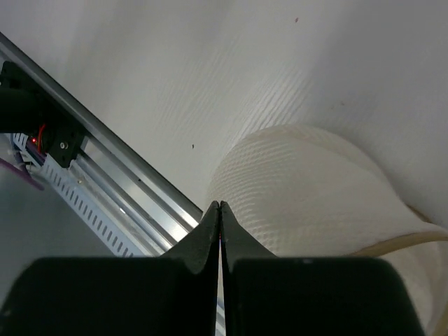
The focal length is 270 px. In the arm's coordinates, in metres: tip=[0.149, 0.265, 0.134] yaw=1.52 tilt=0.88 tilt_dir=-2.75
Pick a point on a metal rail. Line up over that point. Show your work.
Metal rail: at (106, 174)
Spot straight below the gripper: (251, 192)
Error right in the image ≈ -0.234 m
Error up in the image ≈ -0.007 m (measured parallel to the ground, though from here the point appears above the landing spot)
Image right, in the arm's axes = (cos(yaw), sin(yaw)) = (cos(1.52), sin(1.52)) = (0.051, 0.999)
Image up, in the arm's axes = (-sin(yaw), cos(yaw)) = (-0.999, 0.051)
Move = error right × image right + error up × image up = -0.234 × (0.051, 0.999) + (-0.007) × (-0.999, 0.051) = (-0.005, -0.234) m
New position = tip + move = (0.149, 0.265) + (-0.005, -0.234) = (0.144, 0.031) m
Distance to move = √((-0.005)² + (-0.234)²) = 0.234 m
Lined up already (within 0.02 m)? 0.234 ≥ 0.02, so no
